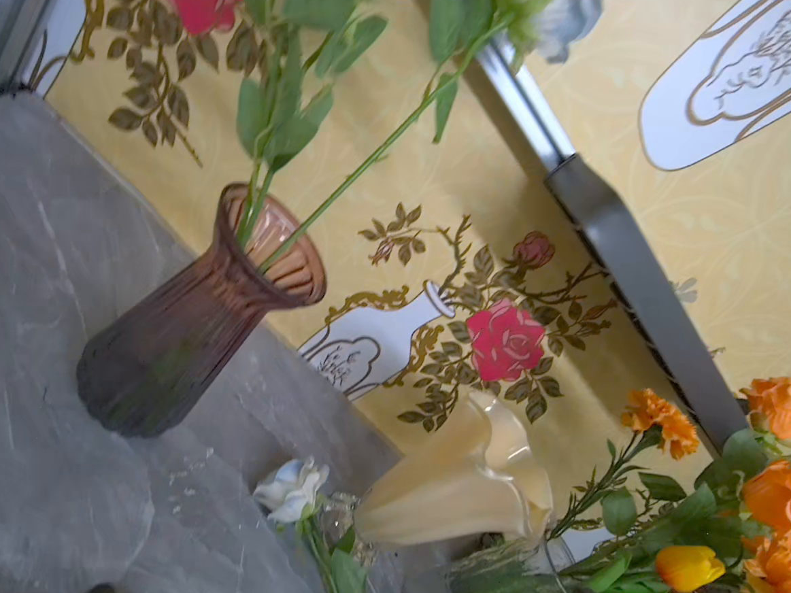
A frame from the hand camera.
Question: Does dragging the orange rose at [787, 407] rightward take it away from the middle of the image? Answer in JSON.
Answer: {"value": "yes"}

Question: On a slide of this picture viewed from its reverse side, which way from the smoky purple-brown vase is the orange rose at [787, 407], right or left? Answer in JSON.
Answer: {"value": "left"}

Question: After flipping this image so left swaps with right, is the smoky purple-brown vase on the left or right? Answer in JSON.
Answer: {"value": "right"}

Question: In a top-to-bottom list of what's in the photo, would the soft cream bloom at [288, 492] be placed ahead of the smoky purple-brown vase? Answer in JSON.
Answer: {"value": "no"}

